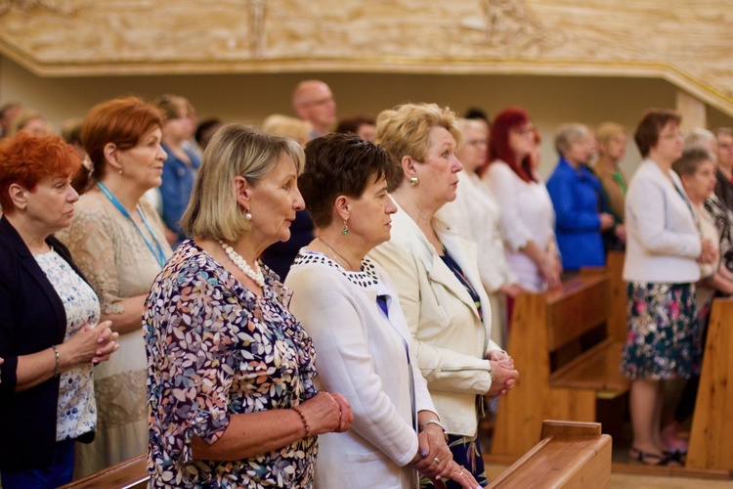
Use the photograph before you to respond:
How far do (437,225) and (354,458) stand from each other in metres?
0.90

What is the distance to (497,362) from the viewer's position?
106 inches

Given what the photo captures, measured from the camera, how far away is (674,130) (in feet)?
14.5

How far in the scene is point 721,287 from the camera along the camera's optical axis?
4.58 m

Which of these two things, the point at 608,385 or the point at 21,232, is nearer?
the point at 21,232

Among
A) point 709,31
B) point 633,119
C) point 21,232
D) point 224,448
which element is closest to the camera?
point 224,448

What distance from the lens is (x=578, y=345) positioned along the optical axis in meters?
5.30

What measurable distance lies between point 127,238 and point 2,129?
3628 millimetres

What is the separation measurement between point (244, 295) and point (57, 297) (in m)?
0.91

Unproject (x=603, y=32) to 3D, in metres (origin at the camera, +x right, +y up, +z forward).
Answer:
(1.78, 1.59, 7.17)

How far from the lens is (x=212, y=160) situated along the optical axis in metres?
1.94

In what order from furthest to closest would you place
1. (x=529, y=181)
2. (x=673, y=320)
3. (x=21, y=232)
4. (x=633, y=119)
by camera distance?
(x=633, y=119) > (x=529, y=181) > (x=673, y=320) > (x=21, y=232)

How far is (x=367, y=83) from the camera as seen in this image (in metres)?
8.91

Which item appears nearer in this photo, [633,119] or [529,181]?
[529,181]

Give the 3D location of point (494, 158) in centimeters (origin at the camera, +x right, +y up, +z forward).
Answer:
(73, 49, 550)

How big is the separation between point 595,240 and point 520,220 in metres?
0.99

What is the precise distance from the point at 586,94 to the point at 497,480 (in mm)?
6774

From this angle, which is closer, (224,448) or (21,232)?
(224,448)

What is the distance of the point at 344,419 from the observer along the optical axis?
1956 mm

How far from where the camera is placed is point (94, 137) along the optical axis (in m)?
2.98

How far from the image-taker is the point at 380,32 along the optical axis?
7.33 metres

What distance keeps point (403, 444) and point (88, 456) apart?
1.22m

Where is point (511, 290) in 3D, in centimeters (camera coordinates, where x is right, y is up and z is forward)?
(77, -25, 504)
